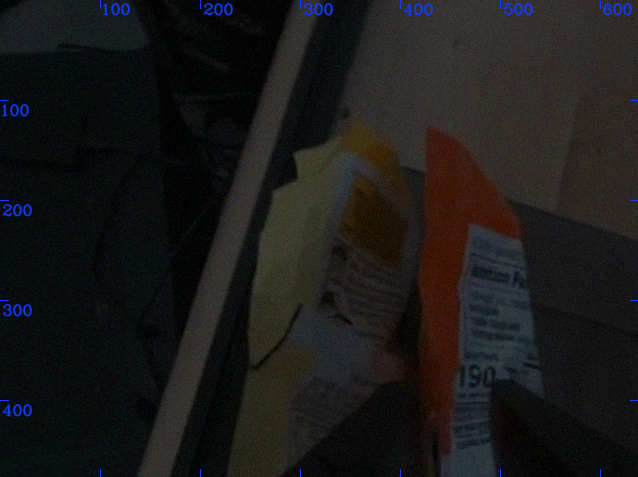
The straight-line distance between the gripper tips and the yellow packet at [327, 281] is 3.3 centimeters.
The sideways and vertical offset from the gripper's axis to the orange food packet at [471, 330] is 0.8 centimeters right and 0.6 centimeters up.
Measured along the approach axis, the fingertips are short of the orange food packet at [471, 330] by 2.0 centimeters.
